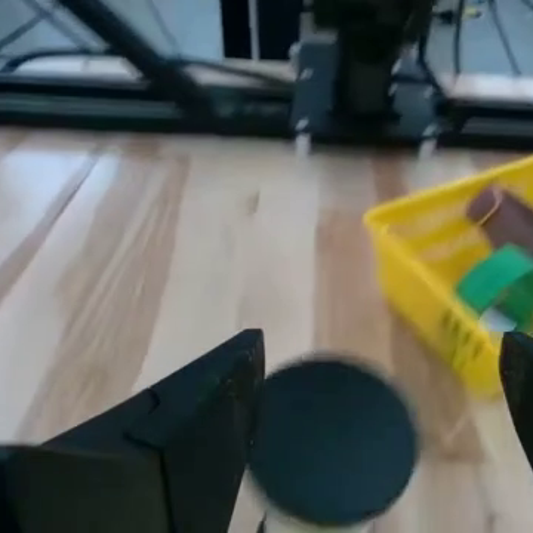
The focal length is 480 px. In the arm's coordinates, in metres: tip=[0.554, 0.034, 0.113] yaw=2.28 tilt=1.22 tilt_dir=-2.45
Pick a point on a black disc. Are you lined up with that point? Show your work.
Black disc: at (332, 461)
Spot straight below the gripper: (373, 409)
Offset right in the image ≈ -0.010 m
Offset up in the image ≈ -0.014 m
Image right, in the arm's axes = (cos(yaw), sin(yaw)) = (cos(2.28), sin(2.28)) = (-0.651, 0.759)
Image up, in the arm's axes = (-sin(yaw), cos(yaw)) = (-0.759, -0.651)
Move = offset right × image right + offset up × image up = -0.010 × (-0.651, 0.759) + (-0.014) × (-0.759, -0.651) = (0.017, 0.002) m
Goal = tip + move = (0.554, 0.034) + (0.017, 0.002) = (0.571, 0.036) m
Length of the move = √(0.017² + 0.002²) = 0.017 m
Lined up (within 0.02 m)? 0.017 < 0.02, so yes
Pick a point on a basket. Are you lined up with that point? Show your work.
Basket: at (431, 245)
Spot straight below the gripper: (373, 409)
Offset right in the image ≈ 0.051 m
Offset up in the image ≈ 0.163 m
Image right, in the arm's axes = (cos(yaw), sin(yaw)) = (cos(2.28), sin(2.28)) = (-0.651, 0.759)
Image up, in the arm's axes = (-sin(yaw), cos(yaw)) = (-0.759, -0.651)
Move = offset right × image right + offset up × image up = 0.051 × (-0.651, 0.759) + 0.163 × (-0.759, -0.651) = (-0.157, -0.067) m
Goal = tip + move = (0.554, 0.034) + (-0.157, -0.067) = (0.397, -0.033) m
Length of the move = √((-0.157)² + (-0.067)²) = 0.171 m
Lined up (within 0.02 m)? 0.171 ≥ 0.02, so no
